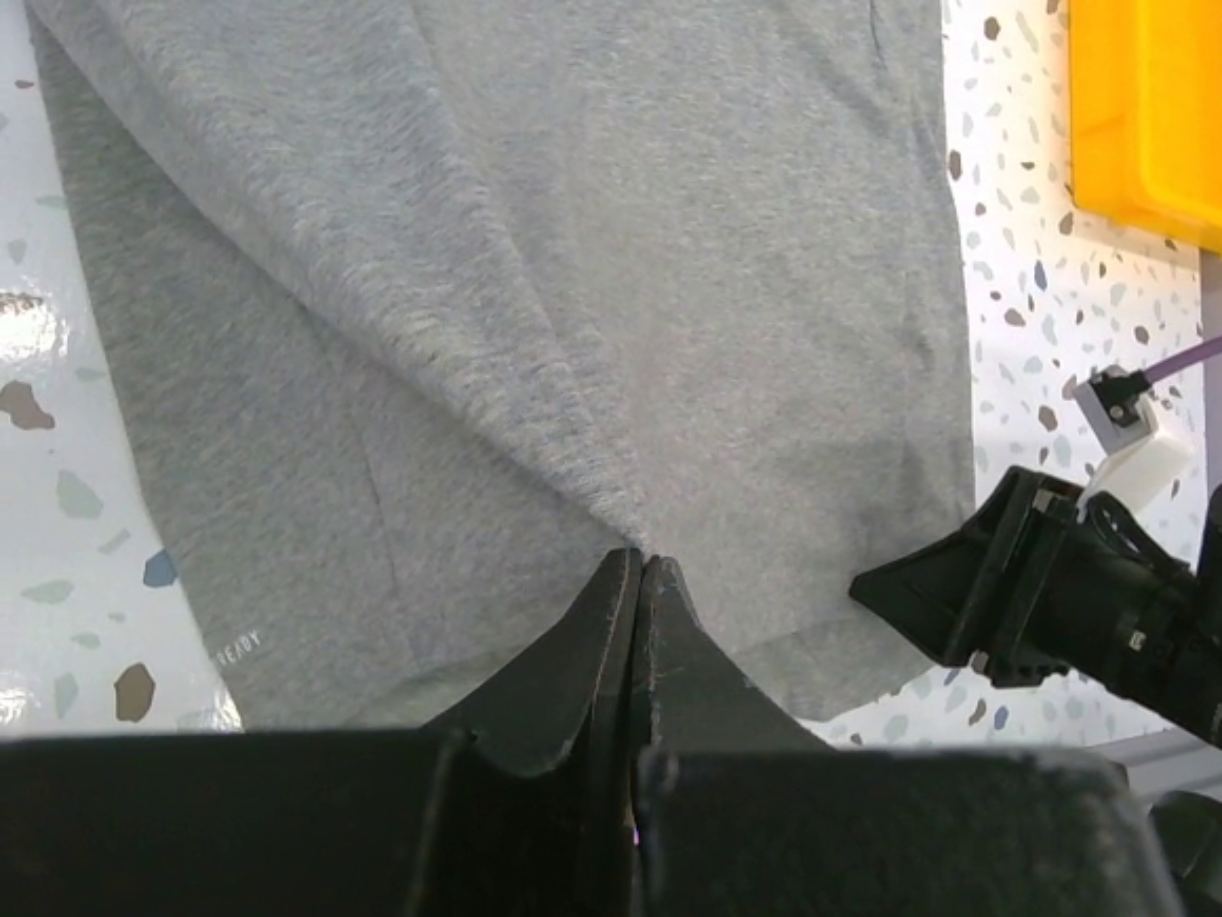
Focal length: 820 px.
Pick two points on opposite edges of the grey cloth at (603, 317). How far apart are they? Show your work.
Actual size ≈ 45.2 cm
Endpoints: (100, 326), (963, 312)
Size in the image = sqrt((963 - 100)^2 + (326 - 312)^2) = 863 px
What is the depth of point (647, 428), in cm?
40.4
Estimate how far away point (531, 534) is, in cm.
34.3
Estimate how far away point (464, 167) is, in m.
0.334
